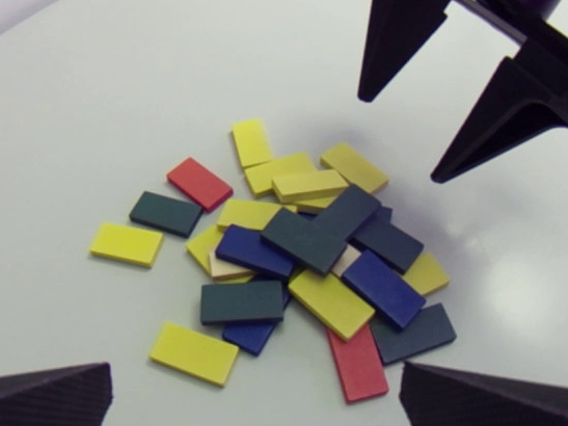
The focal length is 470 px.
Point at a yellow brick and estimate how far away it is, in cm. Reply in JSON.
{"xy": [187, 350], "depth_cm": 23.3}
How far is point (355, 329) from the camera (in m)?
0.225
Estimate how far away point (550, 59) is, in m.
0.161
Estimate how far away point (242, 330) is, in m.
0.236
